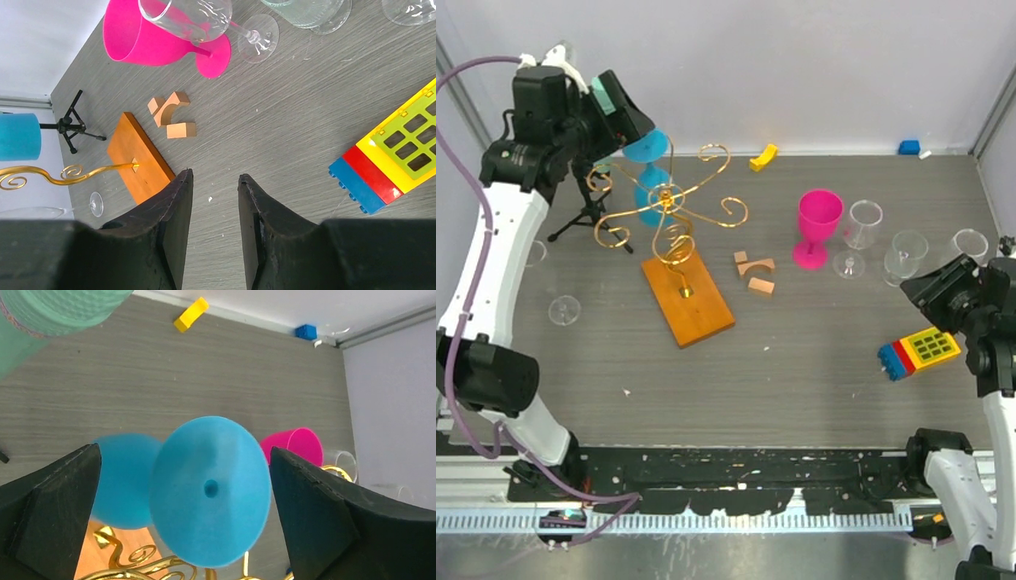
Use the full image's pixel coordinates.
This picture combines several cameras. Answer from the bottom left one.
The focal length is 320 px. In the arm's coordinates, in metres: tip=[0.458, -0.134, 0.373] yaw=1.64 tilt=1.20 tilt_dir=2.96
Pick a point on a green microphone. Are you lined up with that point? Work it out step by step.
Green microphone: pixel (48, 300)
Spot straight below the gripper: (173, 451)
Offset right in the picture: about -0.067 m
Offset up in the picture: about 0.045 m
Picture right, in the arm's axes = (cos(yaw), sin(yaw)) = (cos(1.64), sin(1.64)) = (-0.069, 0.998)
Picture up, in the arm's axes = (-sin(yaw), cos(yaw)) = (-0.998, -0.069)
Move = offset right * picture right + offset up * picture up = -0.067 * (-0.069, 0.998) + 0.045 * (-0.998, -0.069) = (-0.040, -0.070) m
Goal = tip + move = (0.458, -0.134) + (-0.040, -0.070) = (0.418, -0.204) m
Length of the move = sqrt((-0.040)^2 + (-0.070)^2) = 0.081 m
Lined up (within 0.02 m)? 0.081 >= 0.02, so no
